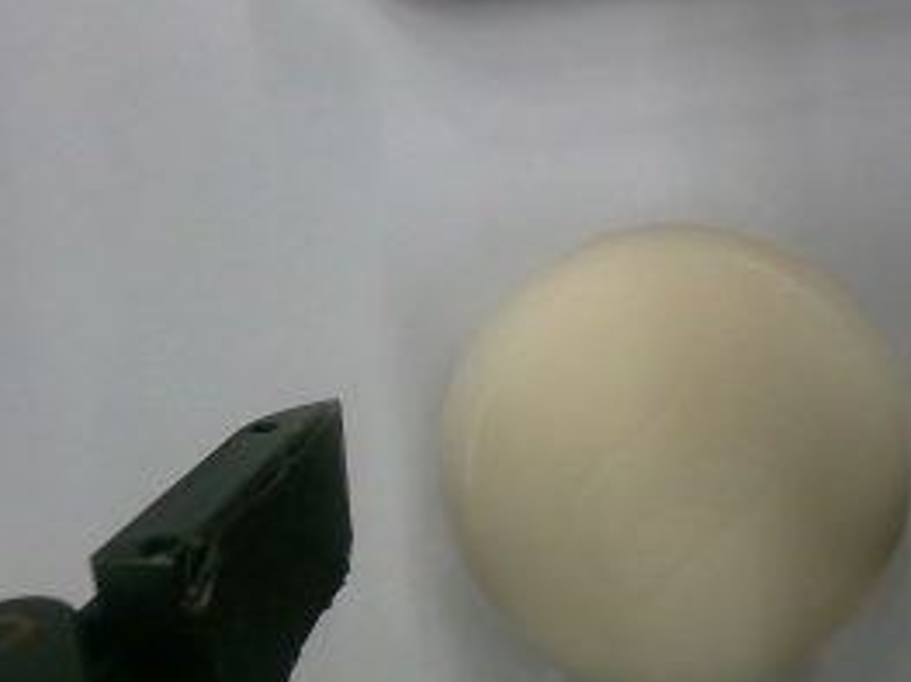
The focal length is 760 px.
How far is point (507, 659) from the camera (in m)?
0.13
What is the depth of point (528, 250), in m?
0.13
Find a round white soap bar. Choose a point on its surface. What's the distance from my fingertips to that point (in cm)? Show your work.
Where the fingertips would meet: at (626, 455), depth ≈ 11.2 cm
Round white soap bar: at (677, 424), depth ≈ 9.3 cm
Forward = object depth - fingertip depth = 9.3 - 11.2 = -1.9 cm
Right of the fingertips ≈ 0.5 cm
Down from the fingertips ≈ -0.5 cm
Straight-line distance = √(forward² + right² + down²) = √((-1.9)² + 0.5² + (-0.5)²) = 2.0 cm
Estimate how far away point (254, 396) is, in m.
0.13
